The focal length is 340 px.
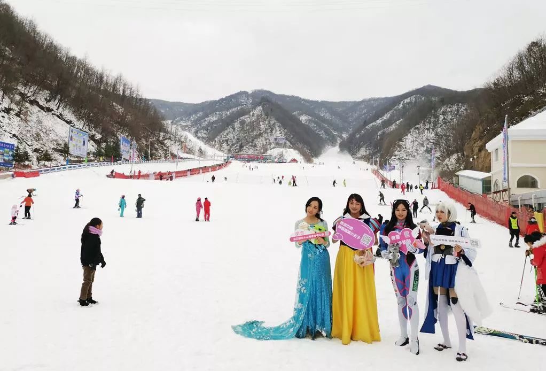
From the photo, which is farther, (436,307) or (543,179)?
(543,179)

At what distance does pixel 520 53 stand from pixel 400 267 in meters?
81.8

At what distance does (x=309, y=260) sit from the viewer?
451cm

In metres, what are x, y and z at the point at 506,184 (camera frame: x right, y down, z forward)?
(19.54, -0.07, 28.22)

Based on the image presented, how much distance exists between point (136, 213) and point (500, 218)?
21.7 m

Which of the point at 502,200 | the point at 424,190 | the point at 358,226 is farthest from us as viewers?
the point at 424,190

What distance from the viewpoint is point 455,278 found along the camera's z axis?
393cm

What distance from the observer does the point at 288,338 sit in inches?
180

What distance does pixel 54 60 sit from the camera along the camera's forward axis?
79750mm

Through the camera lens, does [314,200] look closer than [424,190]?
Yes

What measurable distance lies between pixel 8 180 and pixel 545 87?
227 ft

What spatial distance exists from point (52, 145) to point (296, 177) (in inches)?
1692

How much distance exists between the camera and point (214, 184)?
34.6m

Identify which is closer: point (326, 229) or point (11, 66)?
point (326, 229)

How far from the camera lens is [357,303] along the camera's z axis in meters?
4.33

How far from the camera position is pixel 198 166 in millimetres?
74750

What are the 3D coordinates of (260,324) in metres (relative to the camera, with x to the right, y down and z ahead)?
(-0.18, 2.09, 5.09)

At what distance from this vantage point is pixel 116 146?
7000 centimetres

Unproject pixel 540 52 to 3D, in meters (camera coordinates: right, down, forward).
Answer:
(48.33, -24.04, 60.88)

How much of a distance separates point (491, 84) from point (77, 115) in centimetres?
8936

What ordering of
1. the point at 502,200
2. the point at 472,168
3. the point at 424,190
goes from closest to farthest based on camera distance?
the point at 502,200
the point at 424,190
the point at 472,168

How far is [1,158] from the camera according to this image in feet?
132

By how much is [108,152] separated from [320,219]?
6912cm
